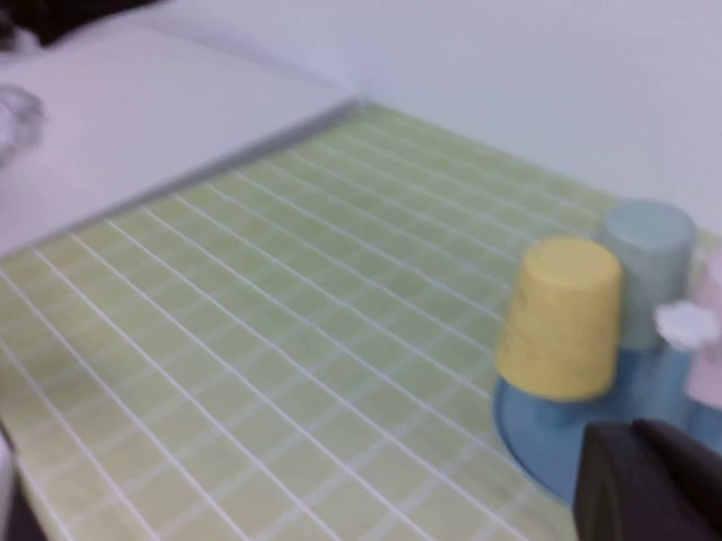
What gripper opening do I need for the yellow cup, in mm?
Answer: 70 mm
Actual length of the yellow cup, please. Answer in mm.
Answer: 104 mm
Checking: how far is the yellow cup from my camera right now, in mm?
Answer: 417 mm
